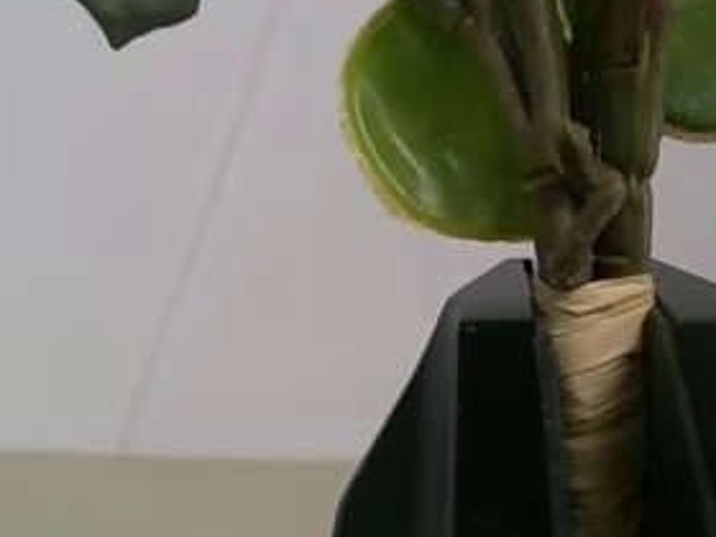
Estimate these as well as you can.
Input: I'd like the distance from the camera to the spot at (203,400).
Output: 637 mm
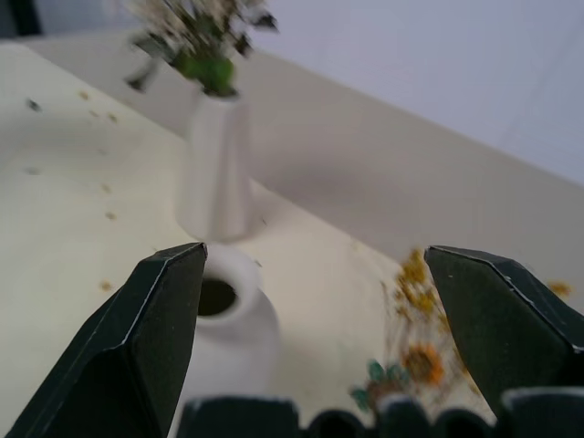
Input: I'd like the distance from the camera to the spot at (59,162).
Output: 419 mm
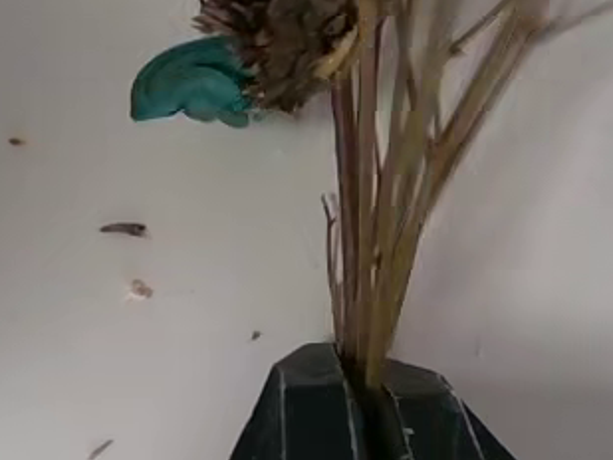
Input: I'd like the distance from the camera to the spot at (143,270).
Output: 120 mm
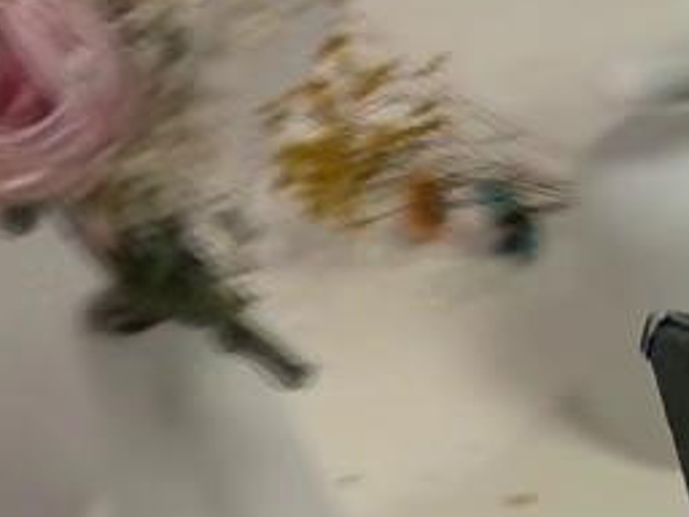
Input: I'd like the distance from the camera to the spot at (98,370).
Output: 274 mm
